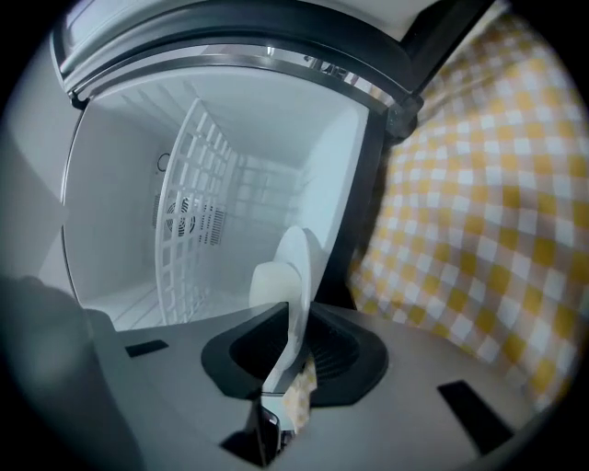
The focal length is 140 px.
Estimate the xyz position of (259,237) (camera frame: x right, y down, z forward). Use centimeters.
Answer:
(-8.1, 0.6, 31.1)

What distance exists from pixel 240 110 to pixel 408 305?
0.251 m

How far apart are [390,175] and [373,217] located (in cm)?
4.7

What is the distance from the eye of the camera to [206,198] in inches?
8.43

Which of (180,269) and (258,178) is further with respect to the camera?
(258,178)

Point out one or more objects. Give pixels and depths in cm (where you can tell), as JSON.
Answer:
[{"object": "white wire shelf", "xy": [193, 212]}, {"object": "plate", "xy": [297, 268]}, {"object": "fridge", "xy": [230, 138], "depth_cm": 20.1}]

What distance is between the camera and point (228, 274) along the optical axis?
31.6cm

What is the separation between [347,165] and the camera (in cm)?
10.4

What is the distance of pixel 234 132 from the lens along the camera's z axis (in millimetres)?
182

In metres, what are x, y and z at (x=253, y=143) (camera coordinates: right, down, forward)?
(-0.074, -0.161, 0.214)

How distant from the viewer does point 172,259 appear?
152 millimetres

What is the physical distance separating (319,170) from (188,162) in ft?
0.556

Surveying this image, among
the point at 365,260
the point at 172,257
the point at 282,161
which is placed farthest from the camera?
the point at 282,161

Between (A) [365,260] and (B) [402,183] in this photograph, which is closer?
(B) [402,183]

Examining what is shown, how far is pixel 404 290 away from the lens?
0.271 feet

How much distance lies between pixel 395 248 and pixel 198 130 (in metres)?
0.250

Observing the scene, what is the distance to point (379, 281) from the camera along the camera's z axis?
0.108m

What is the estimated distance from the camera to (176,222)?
14.8 cm
